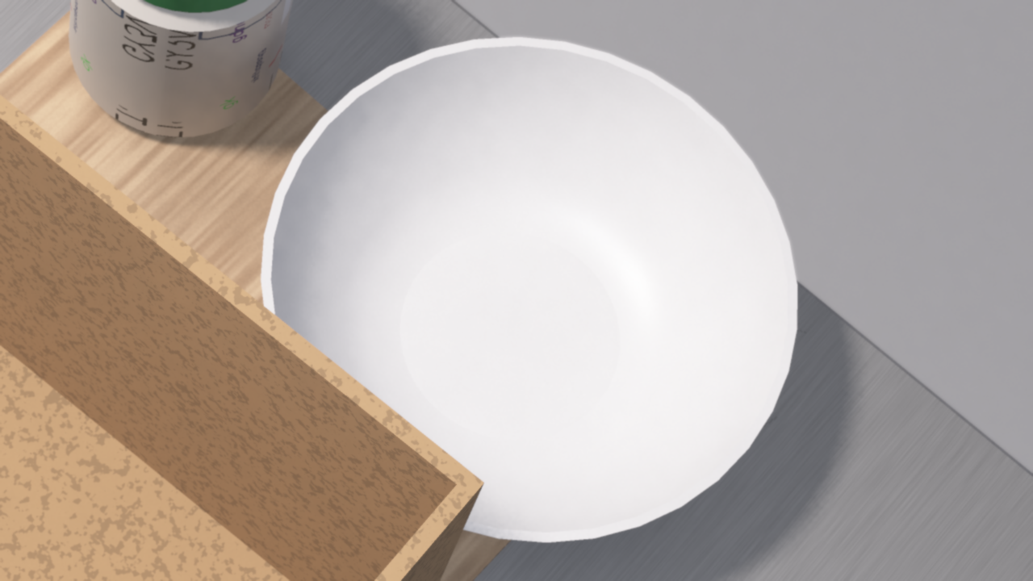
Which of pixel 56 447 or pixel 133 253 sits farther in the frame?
pixel 56 447

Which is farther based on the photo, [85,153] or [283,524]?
[85,153]

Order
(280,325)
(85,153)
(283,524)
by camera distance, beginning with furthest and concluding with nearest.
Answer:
(85,153), (283,524), (280,325)

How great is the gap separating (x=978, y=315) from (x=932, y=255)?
49mm

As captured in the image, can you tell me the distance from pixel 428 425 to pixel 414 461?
17.0 centimetres

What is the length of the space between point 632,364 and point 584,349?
1.6cm

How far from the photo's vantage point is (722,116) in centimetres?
214.5

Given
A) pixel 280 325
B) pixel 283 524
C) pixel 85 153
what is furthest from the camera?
pixel 85 153

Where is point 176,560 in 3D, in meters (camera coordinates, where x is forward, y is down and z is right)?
(1.021, 0.082, -0.104)

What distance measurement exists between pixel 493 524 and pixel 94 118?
7.58 inches

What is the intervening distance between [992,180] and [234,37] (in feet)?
3.986

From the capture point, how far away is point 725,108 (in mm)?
2147

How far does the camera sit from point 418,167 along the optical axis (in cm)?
106.3

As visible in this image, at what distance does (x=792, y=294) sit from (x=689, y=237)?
48mm

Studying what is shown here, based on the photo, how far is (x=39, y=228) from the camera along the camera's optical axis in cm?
93.0

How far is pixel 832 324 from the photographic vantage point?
42.76 inches

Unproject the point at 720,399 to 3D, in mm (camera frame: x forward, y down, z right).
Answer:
(1038, 34, 63)

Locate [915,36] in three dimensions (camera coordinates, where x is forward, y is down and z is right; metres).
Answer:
(2.188, -0.166, 0.261)

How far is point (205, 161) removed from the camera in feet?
3.515

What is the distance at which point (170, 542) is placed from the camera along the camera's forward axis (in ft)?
3.354

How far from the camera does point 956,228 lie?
7.023 feet

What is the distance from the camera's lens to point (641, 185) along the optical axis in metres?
1.069
